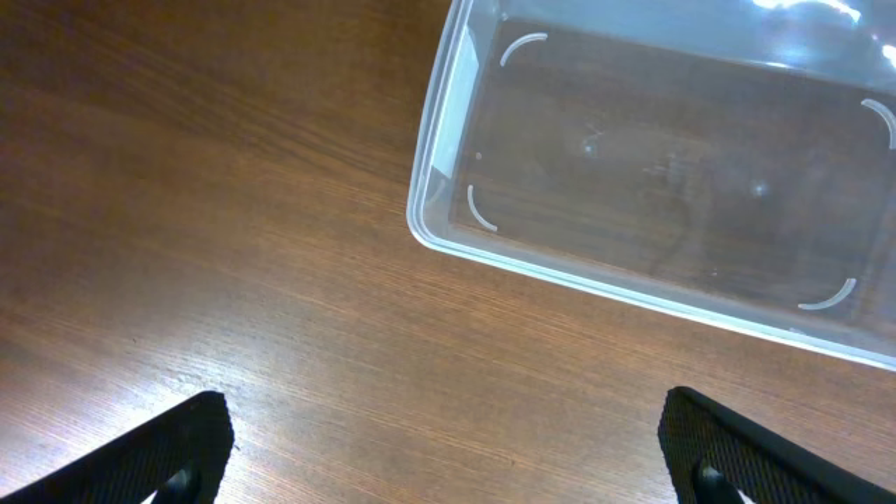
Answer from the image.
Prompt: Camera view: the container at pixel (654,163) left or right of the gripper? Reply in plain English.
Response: With the gripper as reference, the container at pixel (654,163) sits to the right.

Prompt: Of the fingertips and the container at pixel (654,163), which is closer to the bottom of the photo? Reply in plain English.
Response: The fingertips are closer to the bottom edge than the container at pixel (654,163).

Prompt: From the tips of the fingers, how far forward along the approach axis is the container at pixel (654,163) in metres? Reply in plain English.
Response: To be level with the container at pixel (654,163), the gripper must still advance 0.249 m.

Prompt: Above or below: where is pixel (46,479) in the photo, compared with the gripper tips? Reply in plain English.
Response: In the photo, pixel (46,479) is below the gripper tips.

